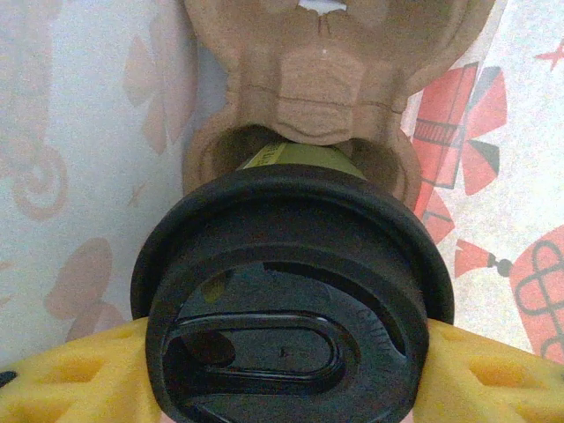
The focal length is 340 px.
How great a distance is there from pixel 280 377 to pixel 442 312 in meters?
0.04

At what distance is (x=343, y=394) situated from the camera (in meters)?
0.08

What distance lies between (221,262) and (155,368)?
1.33 inches

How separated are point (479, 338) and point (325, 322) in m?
0.04

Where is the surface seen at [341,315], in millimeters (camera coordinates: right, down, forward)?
(12, 22, 72)

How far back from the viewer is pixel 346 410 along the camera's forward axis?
0.08m

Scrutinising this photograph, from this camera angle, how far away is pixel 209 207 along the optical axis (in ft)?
0.25

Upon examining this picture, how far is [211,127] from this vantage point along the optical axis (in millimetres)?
142

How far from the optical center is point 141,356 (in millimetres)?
77

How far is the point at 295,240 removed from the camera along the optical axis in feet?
0.21

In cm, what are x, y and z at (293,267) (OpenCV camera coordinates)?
(0.2, 1.1, 6.8)

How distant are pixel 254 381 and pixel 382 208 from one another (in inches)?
2.05

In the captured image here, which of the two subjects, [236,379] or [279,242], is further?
[236,379]

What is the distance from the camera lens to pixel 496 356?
69 millimetres

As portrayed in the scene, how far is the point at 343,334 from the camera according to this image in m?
0.07

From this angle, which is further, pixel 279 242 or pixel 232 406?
pixel 232 406
